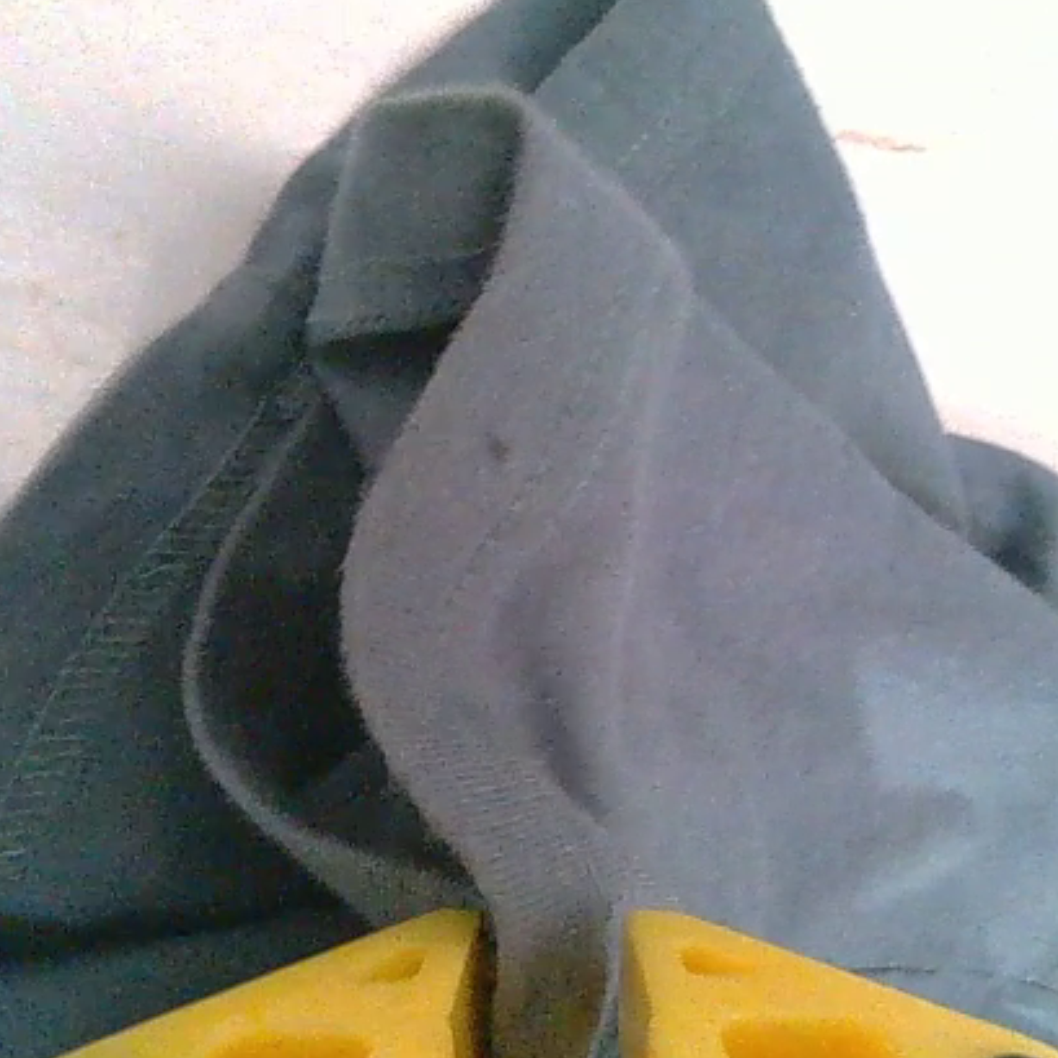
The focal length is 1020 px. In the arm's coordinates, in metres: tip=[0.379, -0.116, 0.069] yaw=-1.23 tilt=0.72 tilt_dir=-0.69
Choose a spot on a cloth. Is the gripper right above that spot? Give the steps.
Cloth: at (539, 565)
Spot straight below the gripper: (553, 961)
Gap right in the picture ~ 0.002 m
Gap up in the picture ~ 0.036 m
Picture right, in the arm's axes = (cos(yaw), sin(yaw)) = (cos(-1.23), sin(-1.23)) = (0.334, -0.942)
Picture up, in the arm's axes = (-sin(yaw), cos(yaw)) = (0.942, 0.334)
Move = gap right * picture right + gap up * picture up = 0.002 * (0.334, -0.942) + 0.036 * (0.942, 0.334) = (0.035, 0.010) m
New position = tip + move = (0.379, -0.116) + (0.035, 0.010) = (0.414, -0.106) m
Distance to move = sqrt(0.035**2 + 0.010**2) = 0.036 m
Lined up (within 0.02 m)? 0.036 >= 0.02, so no
